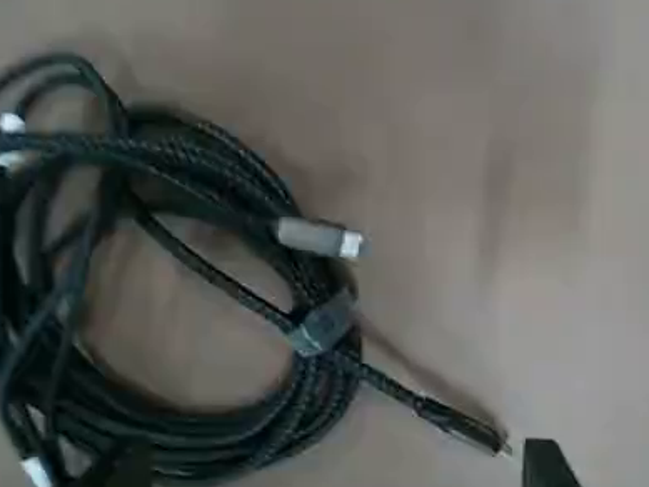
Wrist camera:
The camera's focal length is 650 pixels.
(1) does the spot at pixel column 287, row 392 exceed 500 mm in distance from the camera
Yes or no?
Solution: no
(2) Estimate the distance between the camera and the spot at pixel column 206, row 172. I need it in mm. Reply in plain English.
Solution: The distance from the camera to the spot at pixel column 206, row 172 is 213 mm.
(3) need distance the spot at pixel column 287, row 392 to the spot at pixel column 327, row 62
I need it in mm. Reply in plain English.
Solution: The estimated distance from the spot at pixel column 327, row 62 to the spot at pixel column 287, row 392 is 115 mm.
